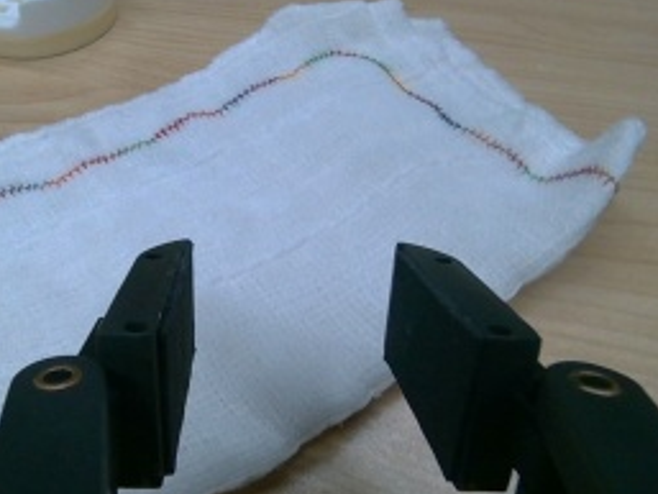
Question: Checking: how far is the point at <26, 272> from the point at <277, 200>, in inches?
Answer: 2.9

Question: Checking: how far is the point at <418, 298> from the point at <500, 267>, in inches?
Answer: 2.9

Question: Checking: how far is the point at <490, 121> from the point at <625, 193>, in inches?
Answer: 1.9

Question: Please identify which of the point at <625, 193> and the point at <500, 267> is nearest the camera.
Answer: point at <500, 267>

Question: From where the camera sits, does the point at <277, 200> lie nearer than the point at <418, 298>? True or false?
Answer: False

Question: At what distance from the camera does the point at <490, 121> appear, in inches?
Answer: 7.8

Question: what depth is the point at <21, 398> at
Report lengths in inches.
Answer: 2.4

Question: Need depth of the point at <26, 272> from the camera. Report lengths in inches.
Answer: 5.7

